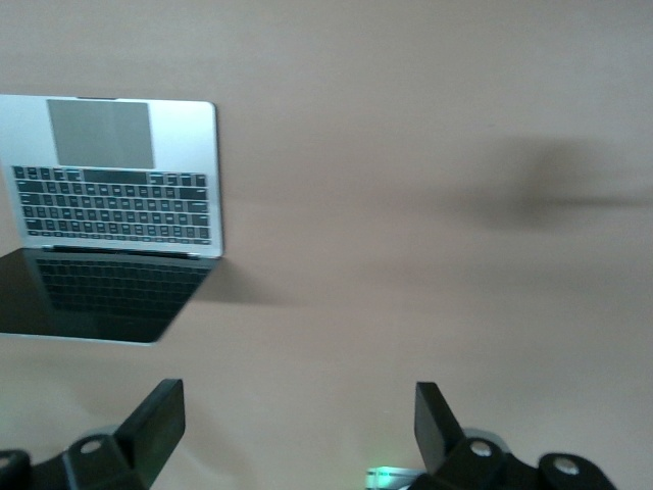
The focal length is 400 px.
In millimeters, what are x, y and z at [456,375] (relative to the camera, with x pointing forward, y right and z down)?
(619, 201, 202)

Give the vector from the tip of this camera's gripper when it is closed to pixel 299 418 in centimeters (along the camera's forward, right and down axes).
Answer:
(49.8, -3.9, 22.8)

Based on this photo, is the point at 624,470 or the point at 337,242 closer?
the point at 337,242

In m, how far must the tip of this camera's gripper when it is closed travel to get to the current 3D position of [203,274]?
0.395

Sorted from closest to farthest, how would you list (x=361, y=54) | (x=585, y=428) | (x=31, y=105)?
1. (x=361, y=54)
2. (x=31, y=105)
3. (x=585, y=428)

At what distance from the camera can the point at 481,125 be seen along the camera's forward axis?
1.634 feet

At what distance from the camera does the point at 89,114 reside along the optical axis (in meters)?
0.510

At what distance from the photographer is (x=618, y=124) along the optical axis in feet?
1.606

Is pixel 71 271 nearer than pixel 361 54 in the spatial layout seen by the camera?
No

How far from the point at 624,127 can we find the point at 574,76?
3.69 inches

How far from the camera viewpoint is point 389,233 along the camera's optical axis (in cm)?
55.0

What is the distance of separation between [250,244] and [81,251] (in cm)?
25.3

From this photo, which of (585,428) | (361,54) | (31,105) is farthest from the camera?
(585,428)

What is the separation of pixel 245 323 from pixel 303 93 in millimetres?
344

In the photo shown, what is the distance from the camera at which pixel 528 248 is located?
547 millimetres

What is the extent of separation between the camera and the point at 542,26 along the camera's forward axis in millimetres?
459

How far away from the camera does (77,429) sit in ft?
2.270

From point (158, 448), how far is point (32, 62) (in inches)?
22.71

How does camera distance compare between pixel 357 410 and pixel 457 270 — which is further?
pixel 357 410

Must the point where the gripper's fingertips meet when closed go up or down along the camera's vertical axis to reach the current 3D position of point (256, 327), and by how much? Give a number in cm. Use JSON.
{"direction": "down", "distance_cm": 6.4}

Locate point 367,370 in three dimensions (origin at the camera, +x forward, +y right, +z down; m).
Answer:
(0.624, 0.061, 0.195)

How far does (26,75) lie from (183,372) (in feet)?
1.552

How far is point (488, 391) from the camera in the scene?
2.052 ft

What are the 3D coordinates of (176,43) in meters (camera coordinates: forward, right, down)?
(0.484, -0.189, -0.251)

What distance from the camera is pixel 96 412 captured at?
0.678 metres

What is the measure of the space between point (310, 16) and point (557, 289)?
49.5 centimetres

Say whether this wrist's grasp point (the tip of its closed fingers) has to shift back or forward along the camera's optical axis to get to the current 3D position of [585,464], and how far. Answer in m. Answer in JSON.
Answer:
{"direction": "back", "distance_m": 0.070}
